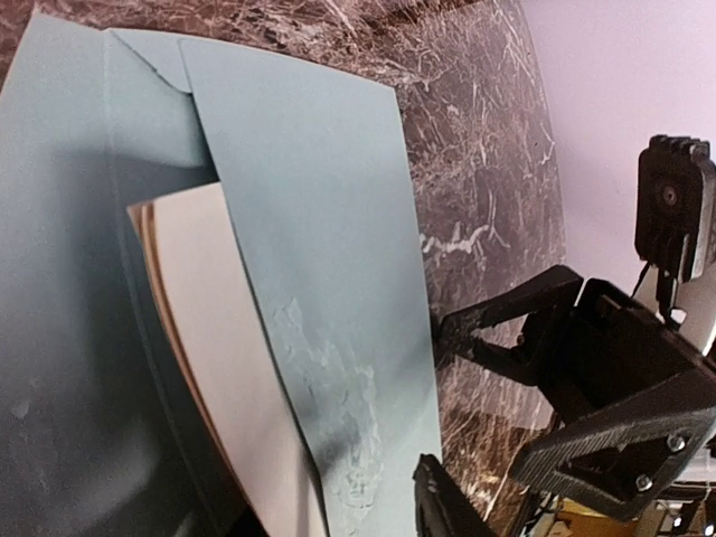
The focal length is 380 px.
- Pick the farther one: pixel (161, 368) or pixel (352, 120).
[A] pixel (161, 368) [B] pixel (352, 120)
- [B] pixel (352, 120)
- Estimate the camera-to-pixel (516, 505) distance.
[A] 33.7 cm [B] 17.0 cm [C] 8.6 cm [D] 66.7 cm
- [A] 33.7 cm
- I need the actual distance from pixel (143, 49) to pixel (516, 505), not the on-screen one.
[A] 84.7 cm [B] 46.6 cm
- [B] 46.6 cm
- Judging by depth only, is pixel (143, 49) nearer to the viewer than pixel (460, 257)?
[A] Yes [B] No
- [A] Yes
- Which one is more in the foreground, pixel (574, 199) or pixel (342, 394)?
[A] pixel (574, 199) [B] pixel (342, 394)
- [B] pixel (342, 394)
